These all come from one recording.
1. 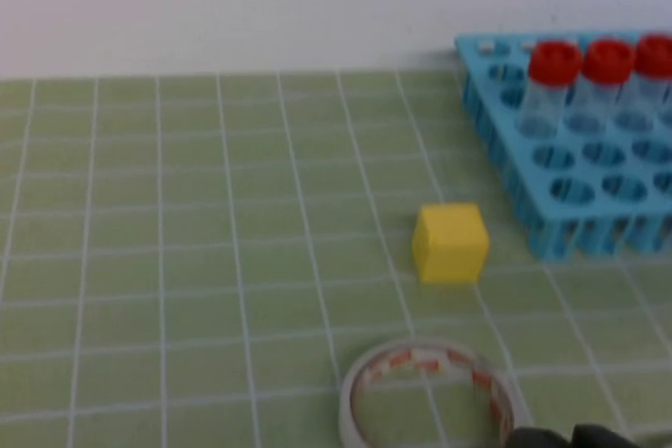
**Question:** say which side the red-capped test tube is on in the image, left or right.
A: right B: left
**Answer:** A

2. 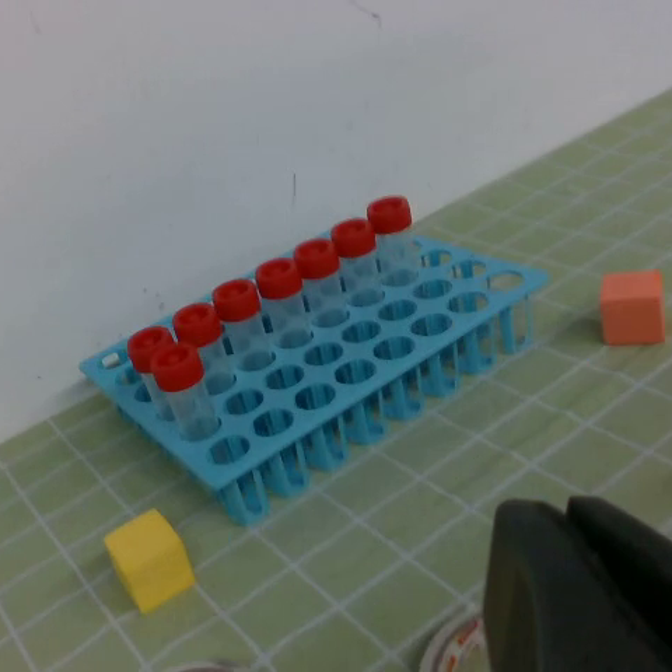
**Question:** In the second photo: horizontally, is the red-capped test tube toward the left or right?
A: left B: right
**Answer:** A

